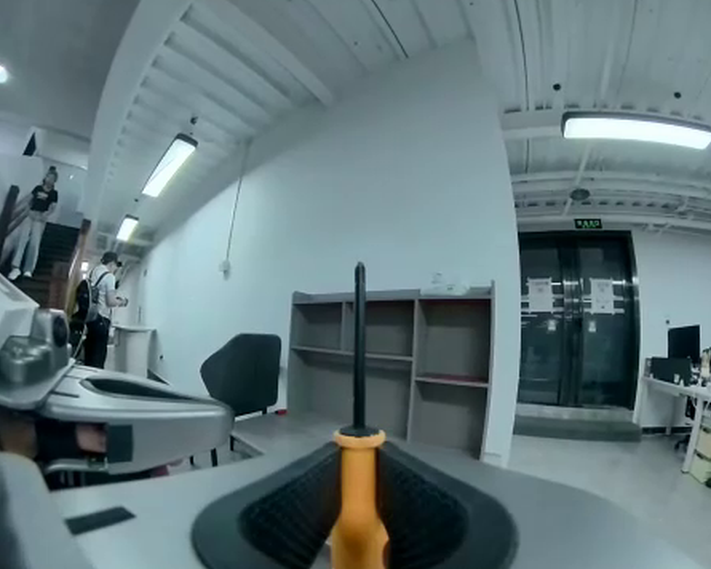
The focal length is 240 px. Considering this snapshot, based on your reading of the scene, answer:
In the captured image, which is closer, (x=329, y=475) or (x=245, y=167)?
(x=329, y=475)

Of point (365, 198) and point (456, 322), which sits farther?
point (365, 198)

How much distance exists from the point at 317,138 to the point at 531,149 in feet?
6.151

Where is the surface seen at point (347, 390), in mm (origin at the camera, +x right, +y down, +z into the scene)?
(-40, 489, 1038)

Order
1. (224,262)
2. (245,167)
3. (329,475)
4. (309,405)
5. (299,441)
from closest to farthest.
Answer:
(329,475), (299,441), (309,405), (224,262), (245,167)

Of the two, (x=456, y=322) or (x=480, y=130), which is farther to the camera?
(x=480, y=130)

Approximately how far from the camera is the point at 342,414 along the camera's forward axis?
102.2 centimetres

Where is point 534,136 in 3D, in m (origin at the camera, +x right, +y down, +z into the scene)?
(1.342, -1.202, 1.503)

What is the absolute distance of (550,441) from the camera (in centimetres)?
186.8

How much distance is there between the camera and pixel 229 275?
1.836 m

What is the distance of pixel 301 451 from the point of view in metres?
0.687

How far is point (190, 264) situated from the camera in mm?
2385

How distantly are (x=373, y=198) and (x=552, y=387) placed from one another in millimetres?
3289

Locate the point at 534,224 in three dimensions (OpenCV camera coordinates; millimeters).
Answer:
(2404, -901, 2842)

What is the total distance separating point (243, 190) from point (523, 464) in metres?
3.482

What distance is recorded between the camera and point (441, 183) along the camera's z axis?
1002 millimetres

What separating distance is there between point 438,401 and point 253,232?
1.645 meters

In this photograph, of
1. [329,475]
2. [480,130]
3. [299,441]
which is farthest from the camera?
[480,130]

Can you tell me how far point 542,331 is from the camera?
2.686 metres

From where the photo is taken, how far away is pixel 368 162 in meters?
1.257

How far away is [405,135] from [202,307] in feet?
6.937

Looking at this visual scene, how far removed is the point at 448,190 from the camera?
98.0 centimetres

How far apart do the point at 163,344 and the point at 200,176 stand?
2154 mm
